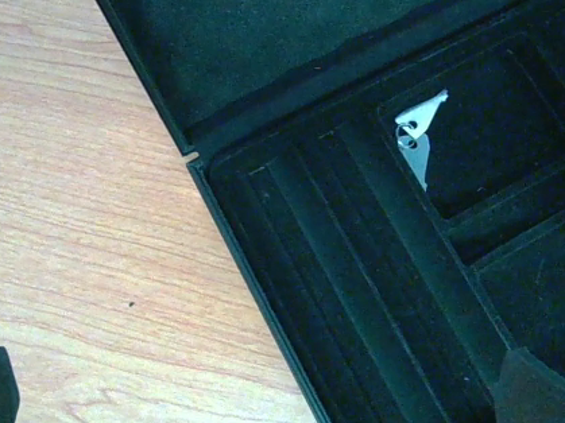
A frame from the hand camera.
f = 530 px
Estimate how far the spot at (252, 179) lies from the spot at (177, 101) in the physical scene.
Estimated: 6cm.

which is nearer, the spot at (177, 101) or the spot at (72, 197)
The spot at (177, 101) is in front.

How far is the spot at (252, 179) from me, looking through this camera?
About 28cm from the camera.

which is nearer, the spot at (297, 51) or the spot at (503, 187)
Should be the spot at (297, 51).

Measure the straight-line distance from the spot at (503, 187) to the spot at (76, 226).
Estimated: 23cm.

